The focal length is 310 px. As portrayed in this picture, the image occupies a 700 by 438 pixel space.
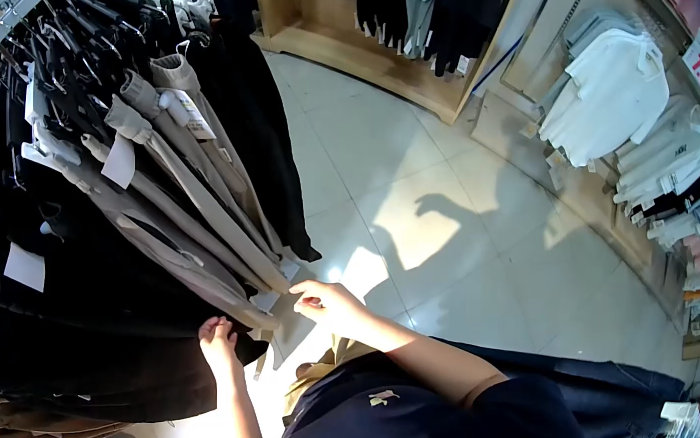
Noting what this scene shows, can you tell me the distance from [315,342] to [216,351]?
0.908 m

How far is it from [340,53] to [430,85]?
0.548 metres

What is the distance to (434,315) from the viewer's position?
53.71 inches

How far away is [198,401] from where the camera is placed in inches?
20.78

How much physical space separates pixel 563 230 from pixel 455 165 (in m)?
0.789

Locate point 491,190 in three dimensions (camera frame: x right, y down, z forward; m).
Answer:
(0.786, -0.158, 1.557)

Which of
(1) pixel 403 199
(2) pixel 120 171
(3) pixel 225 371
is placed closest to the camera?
(2) pixel 120 171

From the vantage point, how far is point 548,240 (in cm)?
147.2

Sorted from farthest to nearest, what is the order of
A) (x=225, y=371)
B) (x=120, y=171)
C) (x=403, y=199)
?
(x=403, y=199) > (x=225, y=371) > (x=120, y=171)

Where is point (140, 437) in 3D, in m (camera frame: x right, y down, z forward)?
(-0.996, 1.126, 0.979)

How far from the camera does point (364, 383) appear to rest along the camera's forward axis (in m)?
0.416

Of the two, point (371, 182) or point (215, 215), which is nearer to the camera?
point (215, 215)

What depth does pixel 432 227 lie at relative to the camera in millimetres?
1467

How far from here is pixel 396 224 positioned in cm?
146.2

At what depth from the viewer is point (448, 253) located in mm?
1475

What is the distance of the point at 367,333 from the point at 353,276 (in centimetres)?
100.4

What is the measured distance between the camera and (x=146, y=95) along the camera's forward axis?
20.8 cm

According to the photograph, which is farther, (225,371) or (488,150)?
(488,150)

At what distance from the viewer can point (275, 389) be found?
1.188 meters

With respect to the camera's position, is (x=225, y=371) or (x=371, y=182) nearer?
(x=225, y=371)

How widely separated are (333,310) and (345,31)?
1821mm

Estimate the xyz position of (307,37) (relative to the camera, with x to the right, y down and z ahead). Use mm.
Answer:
(-211, -1095, 1612)

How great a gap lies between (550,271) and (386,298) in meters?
0.931
